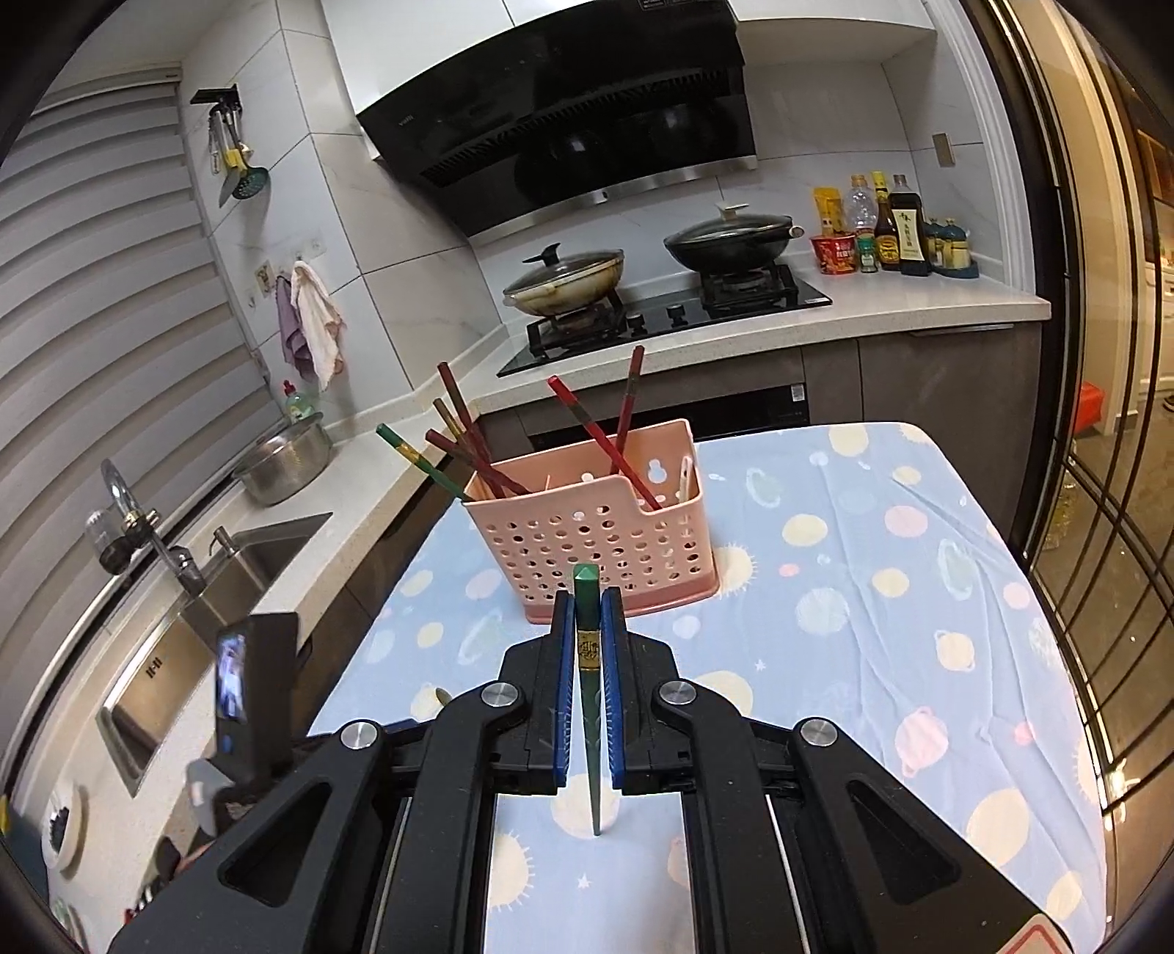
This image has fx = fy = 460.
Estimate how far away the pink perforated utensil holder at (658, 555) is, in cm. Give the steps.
Actual size ≈ 17.8 cm
Edges: (493, 554), (703, 507)
Apparent size = sqrt((703 - 493)^2 + (554 - 507)^2) = 215 px
Depth = focal length * actual size / apparent size = 460 * 17.8 / 215 = 38.1 cm
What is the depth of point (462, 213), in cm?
112.1
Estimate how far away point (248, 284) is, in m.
0.853
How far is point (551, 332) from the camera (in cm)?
111.1
